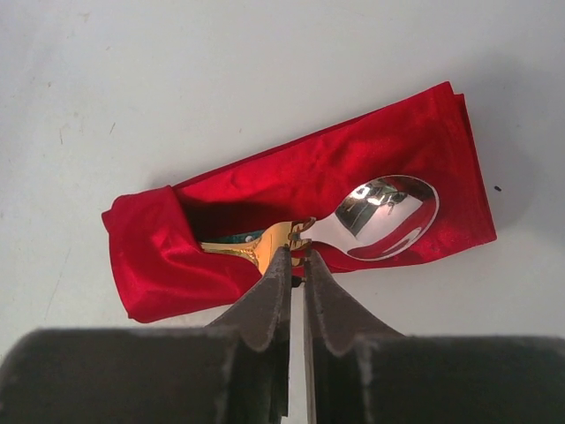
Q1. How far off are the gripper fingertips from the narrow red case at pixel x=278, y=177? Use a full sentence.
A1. The gap from the gripper tips to the narrow red case at pixel x=278, y=177 is around 7.5 centimeters.

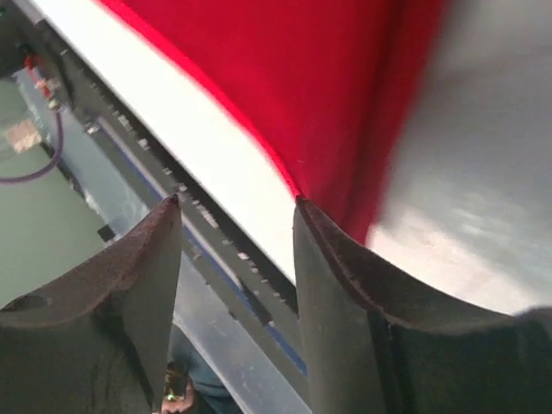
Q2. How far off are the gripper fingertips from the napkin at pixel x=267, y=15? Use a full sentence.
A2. The gap from the gripper tips to the napkin at pixel x=267, y=15 is around 5.7 centimeters.

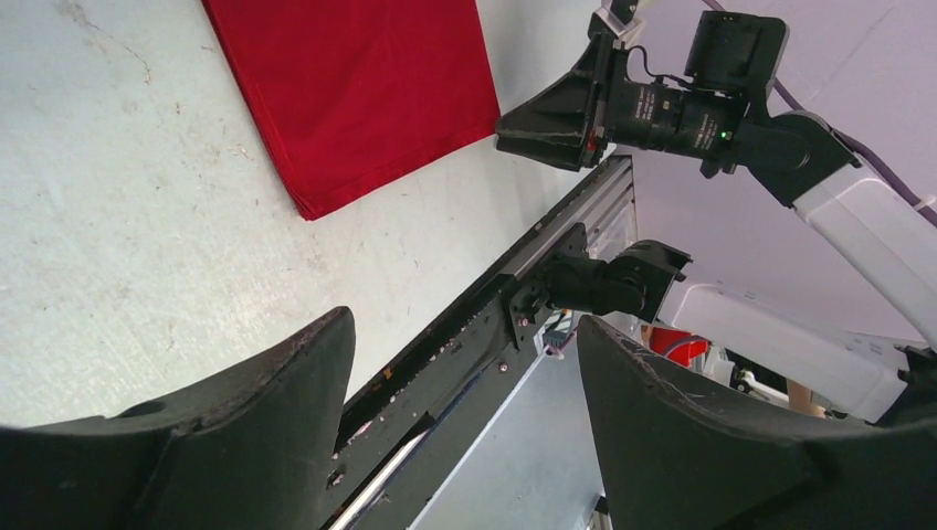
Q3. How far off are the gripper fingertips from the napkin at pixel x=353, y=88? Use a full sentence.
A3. The gap from the gripper tips to the napkin at pixel x=353, y=88 is around 23.9 centimeters.

